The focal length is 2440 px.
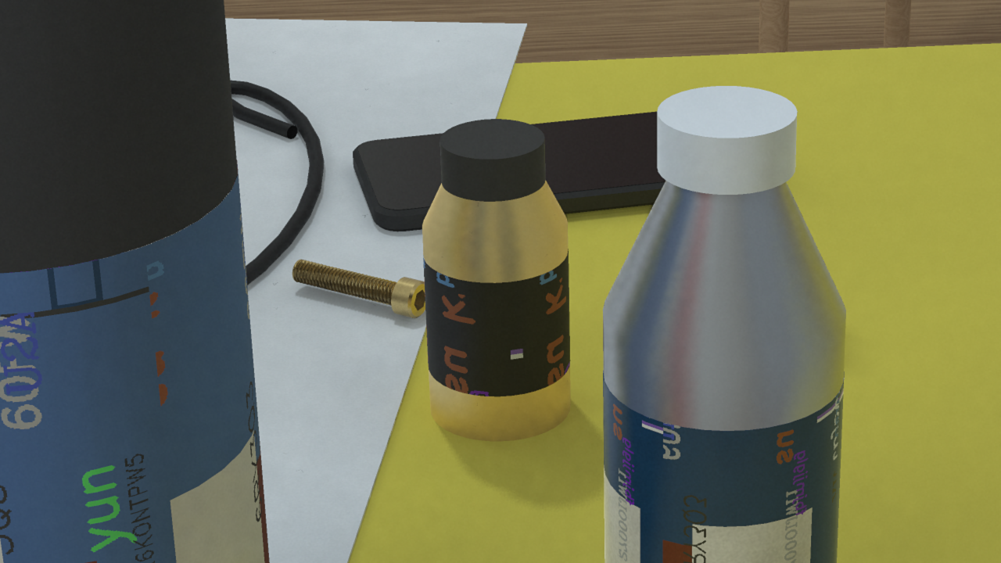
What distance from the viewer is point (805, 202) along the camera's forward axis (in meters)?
0.863

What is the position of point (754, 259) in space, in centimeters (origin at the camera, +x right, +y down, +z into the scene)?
(5.4, -0.5, 52.1)

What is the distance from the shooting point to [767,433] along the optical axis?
1.736 ft

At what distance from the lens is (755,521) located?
538 millimetres

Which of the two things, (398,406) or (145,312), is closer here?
(145,312)

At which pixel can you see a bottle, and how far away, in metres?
(496, 286), 0.693 metres

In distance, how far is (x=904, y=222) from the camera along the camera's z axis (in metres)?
0.846

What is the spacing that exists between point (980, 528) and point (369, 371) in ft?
0.649

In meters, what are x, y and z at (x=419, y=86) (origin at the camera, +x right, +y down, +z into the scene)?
(-0.032, -0.078, 0.972)

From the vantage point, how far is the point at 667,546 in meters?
0.545

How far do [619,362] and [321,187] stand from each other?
355 millimetres

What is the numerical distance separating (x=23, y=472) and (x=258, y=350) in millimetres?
285

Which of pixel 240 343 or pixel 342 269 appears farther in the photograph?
pixel 342 269

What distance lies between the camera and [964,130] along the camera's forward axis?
91.8 cm

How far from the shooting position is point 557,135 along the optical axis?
901mm

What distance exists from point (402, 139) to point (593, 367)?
17.8cm

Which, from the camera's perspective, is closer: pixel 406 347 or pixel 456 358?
pixel 456 358

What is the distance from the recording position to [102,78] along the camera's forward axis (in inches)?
18.01
